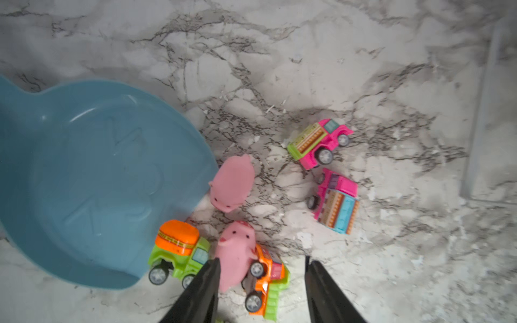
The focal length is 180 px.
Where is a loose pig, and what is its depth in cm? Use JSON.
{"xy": [232, 183], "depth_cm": 14.7}
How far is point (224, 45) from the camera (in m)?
0.17
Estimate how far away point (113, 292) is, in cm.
15.2
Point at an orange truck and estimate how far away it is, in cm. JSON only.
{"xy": [265, 281], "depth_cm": 14.3}
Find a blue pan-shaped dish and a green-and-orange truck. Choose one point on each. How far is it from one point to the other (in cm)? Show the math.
Blue pan-shaped dish: at (84, 182), depth: about 14.8 cm
Green-and-orange truck: at (179, 252), depth: about 13.5 cm
Gap across the image: about 9.7 cm
Depth gap = 14.8 - 13.5 = 1.3 cm
Total distance = sqrt(gap across the image^2 + depth gap^2) = sqrt(9.7^2 + 1.3^2) = 9.8 cm
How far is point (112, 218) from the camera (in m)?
0.15
